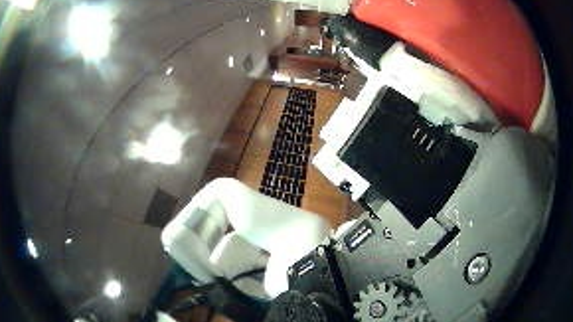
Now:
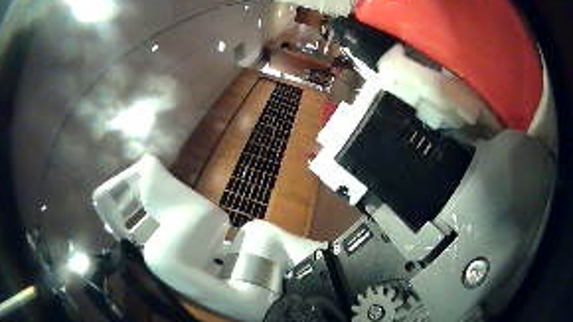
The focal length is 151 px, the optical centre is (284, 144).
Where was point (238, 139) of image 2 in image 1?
[260, 149]
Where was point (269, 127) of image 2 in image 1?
[290, 132]
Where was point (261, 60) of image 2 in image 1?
[270, 68]
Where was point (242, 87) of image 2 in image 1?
[256, 98]
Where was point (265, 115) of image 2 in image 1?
[284, 121]
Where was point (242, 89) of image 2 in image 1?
[256, 100]
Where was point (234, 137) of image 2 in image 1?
[256, 148]
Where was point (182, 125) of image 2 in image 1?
[204, 143]
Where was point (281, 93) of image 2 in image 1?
[295, 98]
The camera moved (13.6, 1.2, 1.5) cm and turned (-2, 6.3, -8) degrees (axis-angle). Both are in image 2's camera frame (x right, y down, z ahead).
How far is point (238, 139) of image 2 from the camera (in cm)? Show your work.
Same point in image 1: (260, 149)
Lens distortion: small
With the camera's turn undone = (260, 149) rotated by (2, -6.3, 8) degrees = (243, 139)
Parallax in x = 243 - 238 = 5 px, too small to triangulate
Estimated depth ≈ 329.0 cm
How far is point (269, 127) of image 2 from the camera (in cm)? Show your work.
Same point in image 1: (290, 132)
Lens distortion: small
With the camera's turn undone = (290, 132) rotated by (2, -6.3, 8) degrees = (275, 126)
Parallax in x = 275 - 269 = 6 px, too small to triangulate
Estimated depth ≈ 355.0 cm
